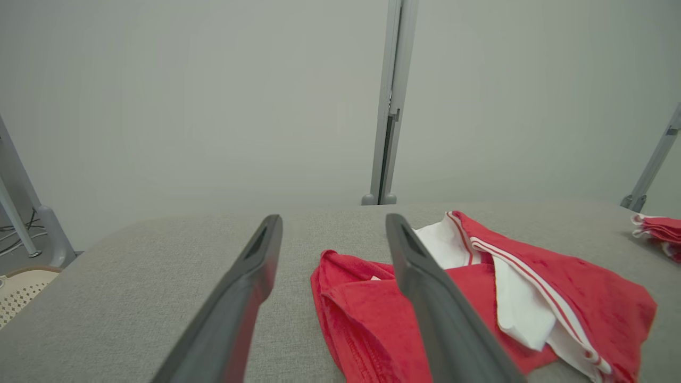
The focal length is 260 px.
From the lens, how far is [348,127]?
29.01 inches

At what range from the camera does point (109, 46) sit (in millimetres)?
567

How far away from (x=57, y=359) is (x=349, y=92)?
27.71 inches

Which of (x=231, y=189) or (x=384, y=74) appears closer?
(x=384, y=74)

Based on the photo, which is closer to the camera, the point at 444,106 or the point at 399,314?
the point at 399,314

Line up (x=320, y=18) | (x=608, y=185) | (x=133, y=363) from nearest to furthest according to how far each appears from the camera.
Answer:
(x=133, y=363) < (x=320, y=18) < (x=608, y=185)

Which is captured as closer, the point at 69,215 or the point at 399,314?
the point at 399,314

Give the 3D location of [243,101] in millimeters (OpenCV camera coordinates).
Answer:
(-250, -263, 668)

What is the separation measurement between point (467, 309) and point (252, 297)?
57 millimetres

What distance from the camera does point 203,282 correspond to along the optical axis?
0.30 metres

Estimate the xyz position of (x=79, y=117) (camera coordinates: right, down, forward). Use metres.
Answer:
(-0.658, -0.217, 0.624)

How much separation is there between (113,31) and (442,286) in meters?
0.83

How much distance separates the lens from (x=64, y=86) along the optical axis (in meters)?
0.59

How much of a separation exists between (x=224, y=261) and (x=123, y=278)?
0.393ft

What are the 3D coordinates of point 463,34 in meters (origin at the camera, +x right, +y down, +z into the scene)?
(0.317, -0.438, 0.658)

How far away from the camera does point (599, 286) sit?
0.24 metres

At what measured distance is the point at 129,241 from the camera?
1.288 ft

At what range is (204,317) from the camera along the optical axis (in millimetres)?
63

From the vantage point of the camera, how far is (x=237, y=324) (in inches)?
2.49

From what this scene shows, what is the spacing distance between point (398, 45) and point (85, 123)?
82.4cm

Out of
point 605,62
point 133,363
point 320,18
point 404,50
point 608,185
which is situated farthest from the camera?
point 608,185

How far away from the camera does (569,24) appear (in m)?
0.67

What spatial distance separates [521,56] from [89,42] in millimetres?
1082
